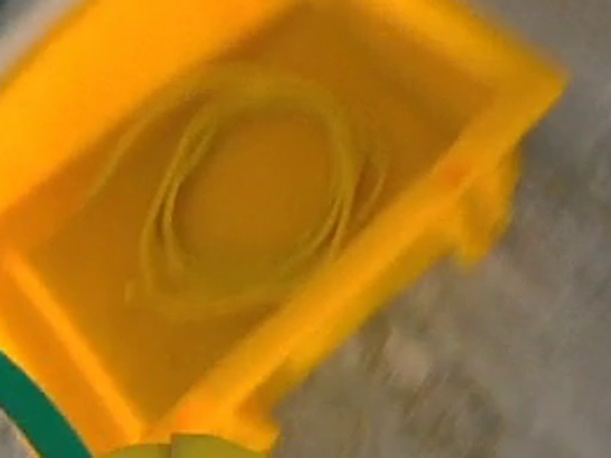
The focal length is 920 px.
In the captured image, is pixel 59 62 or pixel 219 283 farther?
pixel 219 283

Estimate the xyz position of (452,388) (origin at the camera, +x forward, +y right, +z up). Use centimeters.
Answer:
(29.1, 4.3, -4.7)

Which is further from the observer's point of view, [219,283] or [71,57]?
[219,283]

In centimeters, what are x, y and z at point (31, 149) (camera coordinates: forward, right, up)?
(28.8, -8.9, 2.6)

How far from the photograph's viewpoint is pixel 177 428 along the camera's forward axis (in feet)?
0.738

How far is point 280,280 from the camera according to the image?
302 mm

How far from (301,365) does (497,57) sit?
110mm

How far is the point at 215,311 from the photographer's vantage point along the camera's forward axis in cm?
30.1

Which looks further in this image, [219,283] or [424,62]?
[219,283]

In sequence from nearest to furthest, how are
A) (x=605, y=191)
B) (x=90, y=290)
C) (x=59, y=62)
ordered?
(x=59, y=62) → (x=605, y=191) → (x=90, y=290)

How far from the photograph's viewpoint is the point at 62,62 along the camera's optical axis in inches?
10.60

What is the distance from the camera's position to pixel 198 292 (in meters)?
0.307

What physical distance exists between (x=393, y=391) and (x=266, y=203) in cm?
7.3

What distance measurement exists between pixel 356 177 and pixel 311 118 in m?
0.029

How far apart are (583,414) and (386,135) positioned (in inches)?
4.06

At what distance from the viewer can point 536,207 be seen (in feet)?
0.987

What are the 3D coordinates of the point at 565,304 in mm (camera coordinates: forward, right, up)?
(291, 76, -21)

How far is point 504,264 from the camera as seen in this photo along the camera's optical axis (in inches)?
11.75

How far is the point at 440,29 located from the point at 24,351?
0.157 metres

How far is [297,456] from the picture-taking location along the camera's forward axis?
0.296 metres

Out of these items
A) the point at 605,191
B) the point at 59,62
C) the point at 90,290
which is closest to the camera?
the point at 59,62

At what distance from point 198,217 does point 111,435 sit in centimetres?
8.0

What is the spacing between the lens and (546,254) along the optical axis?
29.6cm
